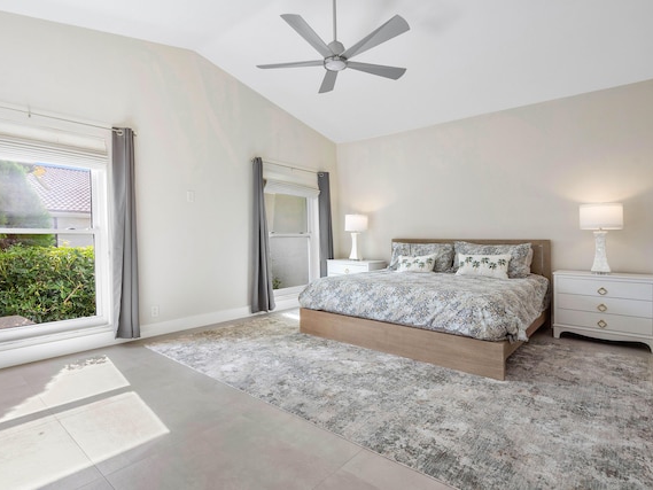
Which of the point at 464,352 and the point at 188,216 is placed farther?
the point at 188,216

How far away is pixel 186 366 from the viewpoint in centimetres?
298

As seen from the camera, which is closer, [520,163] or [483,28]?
[483,28]

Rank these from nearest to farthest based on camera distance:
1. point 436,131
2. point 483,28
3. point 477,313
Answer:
1. point 477,313
2. point 483,28
3. point 436,131

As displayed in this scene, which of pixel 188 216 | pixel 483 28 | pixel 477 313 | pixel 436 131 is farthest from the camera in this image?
pixel 436 131

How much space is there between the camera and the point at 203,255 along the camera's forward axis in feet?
14.2

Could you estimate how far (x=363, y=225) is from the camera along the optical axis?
5503 millimetres

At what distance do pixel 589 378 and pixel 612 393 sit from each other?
0.84 feet

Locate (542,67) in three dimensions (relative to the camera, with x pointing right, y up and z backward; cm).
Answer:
(207, 171, -365)

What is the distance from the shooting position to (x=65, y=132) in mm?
3269

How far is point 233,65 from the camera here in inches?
172

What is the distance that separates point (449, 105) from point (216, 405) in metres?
4.08

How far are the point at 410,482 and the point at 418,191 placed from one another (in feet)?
13.5

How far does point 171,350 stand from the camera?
339cm

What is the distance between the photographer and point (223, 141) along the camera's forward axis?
4.49 meters

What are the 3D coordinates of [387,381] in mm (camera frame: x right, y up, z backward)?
(427, -966, -2651)

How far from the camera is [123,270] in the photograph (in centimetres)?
356

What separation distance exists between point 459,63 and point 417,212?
6.59 feet

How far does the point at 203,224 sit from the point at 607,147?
14.3ft

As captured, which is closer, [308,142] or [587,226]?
[587,226]

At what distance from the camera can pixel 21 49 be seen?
3.04 m

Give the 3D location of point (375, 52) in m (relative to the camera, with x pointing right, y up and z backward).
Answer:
(0.48, 1.90, -3.69)

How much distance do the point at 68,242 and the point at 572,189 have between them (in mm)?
5121
